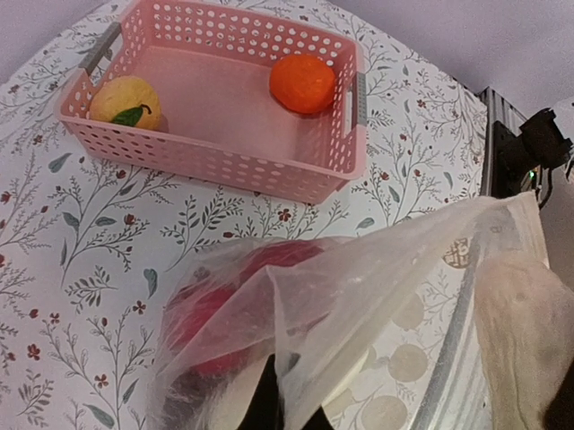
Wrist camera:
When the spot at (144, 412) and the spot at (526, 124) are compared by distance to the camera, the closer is the spot at (144, 412).
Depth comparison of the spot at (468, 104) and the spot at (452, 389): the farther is the spot at (468, 104).
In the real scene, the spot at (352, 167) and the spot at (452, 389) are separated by 11 in, point to point.
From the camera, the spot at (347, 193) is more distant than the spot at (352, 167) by 3 in.
